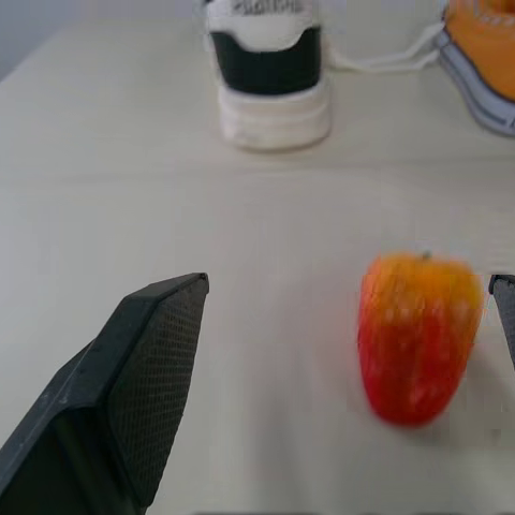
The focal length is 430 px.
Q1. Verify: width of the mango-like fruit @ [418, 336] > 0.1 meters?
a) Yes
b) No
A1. b

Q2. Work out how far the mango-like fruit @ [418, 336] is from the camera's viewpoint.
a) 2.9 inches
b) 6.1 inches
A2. b

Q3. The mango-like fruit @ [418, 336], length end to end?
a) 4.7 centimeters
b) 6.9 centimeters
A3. b

